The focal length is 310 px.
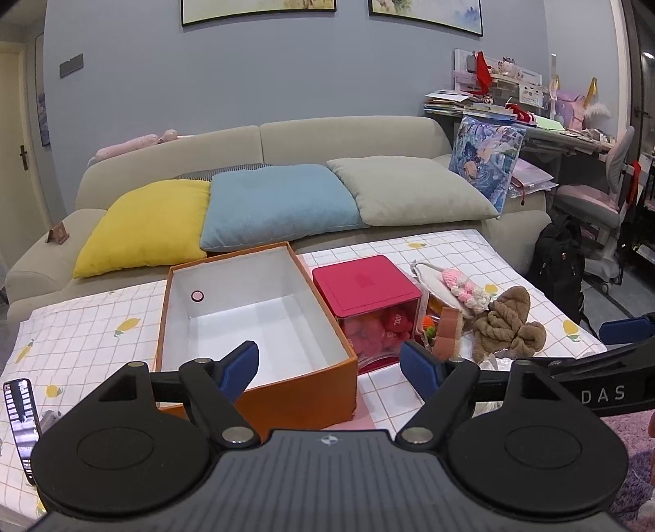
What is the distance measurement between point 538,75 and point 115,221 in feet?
8.257

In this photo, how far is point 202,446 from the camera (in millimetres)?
53

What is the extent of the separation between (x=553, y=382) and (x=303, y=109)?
61.60 inches

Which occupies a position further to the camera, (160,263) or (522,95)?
(522,95)

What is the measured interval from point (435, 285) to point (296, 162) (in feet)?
3.366

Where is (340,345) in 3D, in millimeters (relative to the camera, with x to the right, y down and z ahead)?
(13, 78, 328)

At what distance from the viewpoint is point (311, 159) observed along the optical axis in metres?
1.304

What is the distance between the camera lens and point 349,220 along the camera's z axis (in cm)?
76.6

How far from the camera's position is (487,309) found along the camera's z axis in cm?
42.9

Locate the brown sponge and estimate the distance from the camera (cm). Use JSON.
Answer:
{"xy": [447, 334], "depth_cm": 37.0}

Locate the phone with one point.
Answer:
(21, 413)

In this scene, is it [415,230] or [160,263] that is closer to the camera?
[160,263]

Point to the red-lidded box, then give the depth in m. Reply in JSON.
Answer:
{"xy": [365, 287], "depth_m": 0.389}

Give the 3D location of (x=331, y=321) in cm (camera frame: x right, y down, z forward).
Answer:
(0.4, 5.5, 34.4)

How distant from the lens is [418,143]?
4.609 ft

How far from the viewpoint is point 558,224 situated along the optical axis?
0.899m

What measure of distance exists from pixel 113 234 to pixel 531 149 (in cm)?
175.3

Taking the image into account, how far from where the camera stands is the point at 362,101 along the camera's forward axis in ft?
4.641

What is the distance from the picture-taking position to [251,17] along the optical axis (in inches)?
41.66

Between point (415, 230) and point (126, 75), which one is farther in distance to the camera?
point (126, 75)
